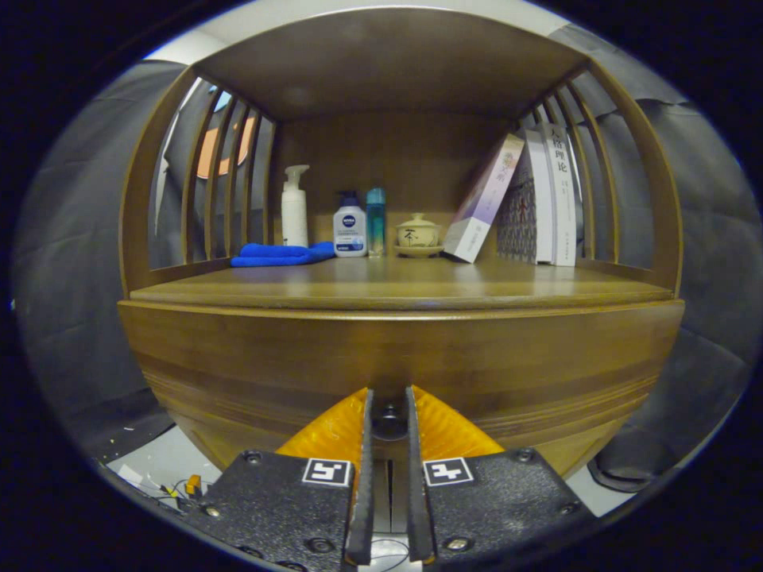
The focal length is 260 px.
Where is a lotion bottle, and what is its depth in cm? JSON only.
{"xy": [350, 226], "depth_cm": 44.5}
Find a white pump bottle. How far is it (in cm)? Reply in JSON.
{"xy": [294, 208], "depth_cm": 40.0}
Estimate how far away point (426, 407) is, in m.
0.12
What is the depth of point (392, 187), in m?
0.46
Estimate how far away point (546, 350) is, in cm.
13.8
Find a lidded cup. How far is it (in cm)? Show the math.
Location: (419, 233)
Endpoints: (396, 235), (439, 235)
Apparent size = 439 − 396 = 43 px
Physical size ≈ 7.2 cm
Depth = focal length × physical size ÷ apparent size = 260 × 7.2 ÷ 43 = 43.5 cm
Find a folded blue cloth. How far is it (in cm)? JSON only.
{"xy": [280, 254], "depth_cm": 35.8}
